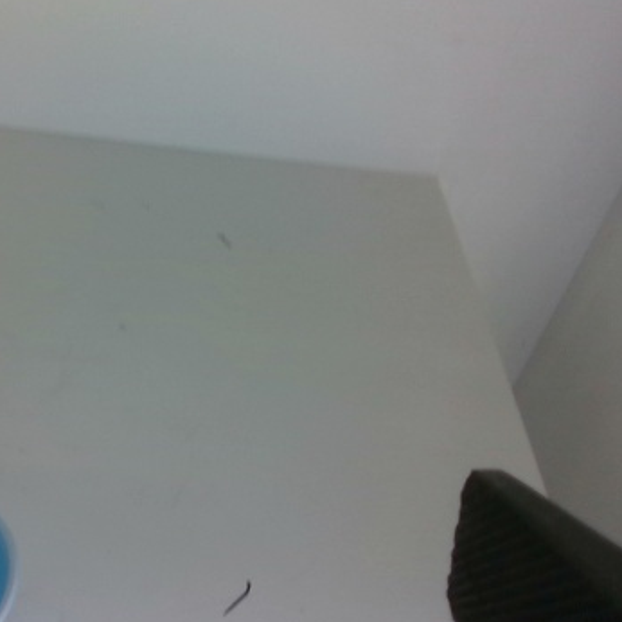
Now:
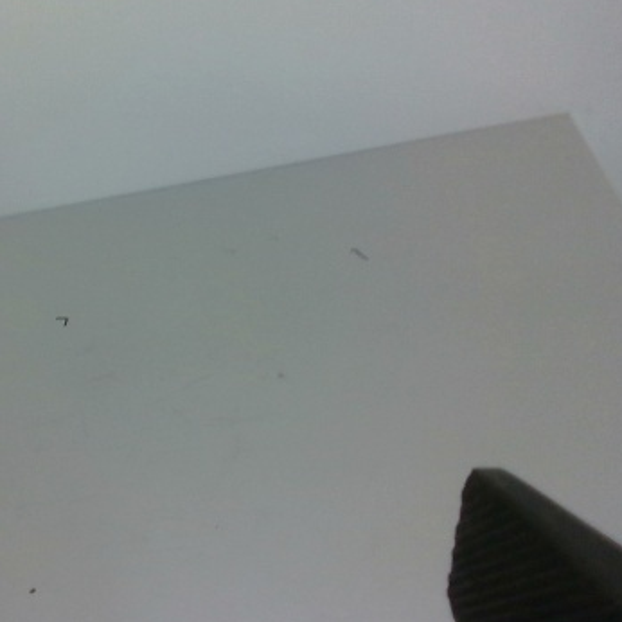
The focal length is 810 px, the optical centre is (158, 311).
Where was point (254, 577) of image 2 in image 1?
[40, 507]
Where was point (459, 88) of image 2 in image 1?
[351, 121]
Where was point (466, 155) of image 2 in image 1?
[341, 184]
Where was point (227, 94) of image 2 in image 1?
[139, 53]
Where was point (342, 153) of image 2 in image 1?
[230, 150]
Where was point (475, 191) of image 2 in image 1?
[341, 217]
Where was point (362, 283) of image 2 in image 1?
[219, 267]
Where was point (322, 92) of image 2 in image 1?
[229, 82]
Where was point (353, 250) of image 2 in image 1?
[218, 236]
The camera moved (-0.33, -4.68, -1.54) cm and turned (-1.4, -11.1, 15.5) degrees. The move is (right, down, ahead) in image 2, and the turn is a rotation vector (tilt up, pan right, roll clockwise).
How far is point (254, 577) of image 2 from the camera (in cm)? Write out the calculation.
In image 1: (40, 507)
Lens distortion: small
Without the rotation = (40, 507) rotated by (1.4, 11.1, -15.5) degrees = (250, 489)
Parallax in y = 489 - 577 = -88 px
Pixels from centre = 489 - 311 = 178 px
Depth = (focal length × move down - pixels from centre × move ahead) / parallax = (810 × (-4.68) - 178 × (-1.54)) / (-88) = (-3790.8 - (-274.12)) / (-88) = -3516.68 / (-88) = 40.0 cm
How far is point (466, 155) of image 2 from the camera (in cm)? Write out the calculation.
In image 1: (341, 184)
Lens distortion: small
Without the rotation = (341, 184) rotated by (1.4, 11.1, -15.5) degrees = (468, 86)
Parallax in y = 86 - 155 = -69 px
Pixels from centre = 86 - 311 = -225 px
Depth = (focal length × move down - pixels from centre × move ahead) / parallax = (810 × (-4.68) - (-225) × (-1.54)) / (-69) = (-3790.8 - 346.5) / (-69) = -4137.3 / (-69) = 60.0 cm
